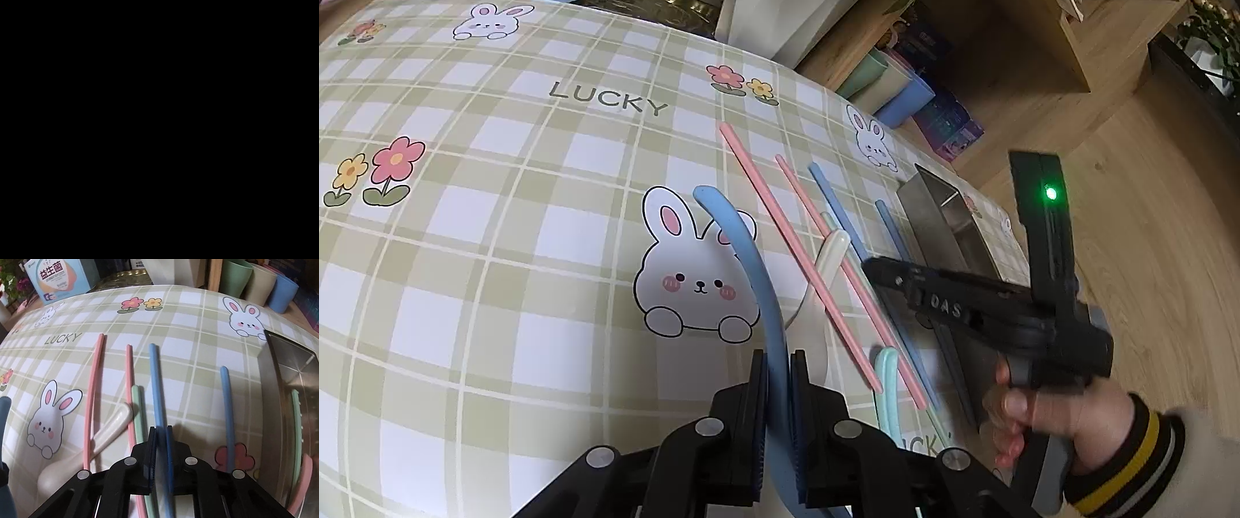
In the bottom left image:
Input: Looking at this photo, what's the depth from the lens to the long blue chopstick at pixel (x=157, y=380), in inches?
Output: Around 5.9 in.
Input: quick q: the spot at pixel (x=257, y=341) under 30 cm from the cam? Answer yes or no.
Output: Yes
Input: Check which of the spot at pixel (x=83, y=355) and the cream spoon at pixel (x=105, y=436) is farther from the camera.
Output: The spot at pixel (x=83, y=355) is further.
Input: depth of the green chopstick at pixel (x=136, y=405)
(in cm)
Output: I'd say 13.9 cm.
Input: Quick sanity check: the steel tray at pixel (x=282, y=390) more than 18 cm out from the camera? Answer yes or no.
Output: No
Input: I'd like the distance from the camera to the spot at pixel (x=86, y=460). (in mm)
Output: The camera is 111 mm from the spot at pixel (x=86, y=460).
